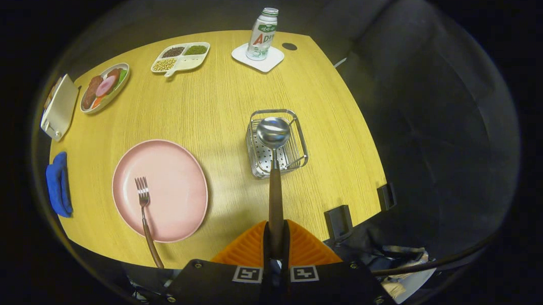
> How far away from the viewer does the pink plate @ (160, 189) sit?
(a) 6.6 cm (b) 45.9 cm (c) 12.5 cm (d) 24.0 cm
(d) 24.0 cm
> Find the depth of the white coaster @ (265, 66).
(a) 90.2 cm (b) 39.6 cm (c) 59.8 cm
(b) 39.6 cm
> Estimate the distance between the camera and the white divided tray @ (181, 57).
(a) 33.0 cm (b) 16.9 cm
(a) 33.0 cm
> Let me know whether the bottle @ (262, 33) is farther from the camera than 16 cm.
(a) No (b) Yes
(b) Yes
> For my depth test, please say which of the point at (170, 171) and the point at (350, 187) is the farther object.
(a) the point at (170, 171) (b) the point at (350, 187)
(b) the point at (350, 187)
